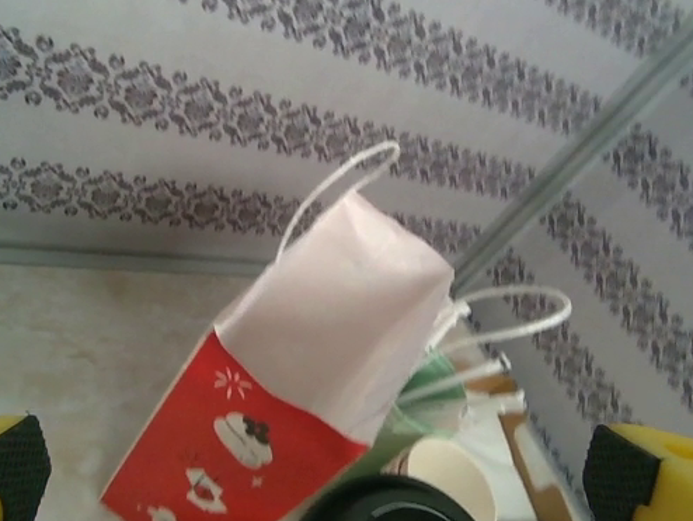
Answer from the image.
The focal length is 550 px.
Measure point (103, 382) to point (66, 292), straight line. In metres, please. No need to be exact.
0.11 metres.
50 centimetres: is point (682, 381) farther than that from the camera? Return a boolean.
True
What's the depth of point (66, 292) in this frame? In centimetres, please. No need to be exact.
56 centimetres.
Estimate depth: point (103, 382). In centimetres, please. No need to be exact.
52 centimetres.
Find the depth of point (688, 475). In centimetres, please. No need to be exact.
8 centimetres.
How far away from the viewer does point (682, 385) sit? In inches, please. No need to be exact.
29 inches.
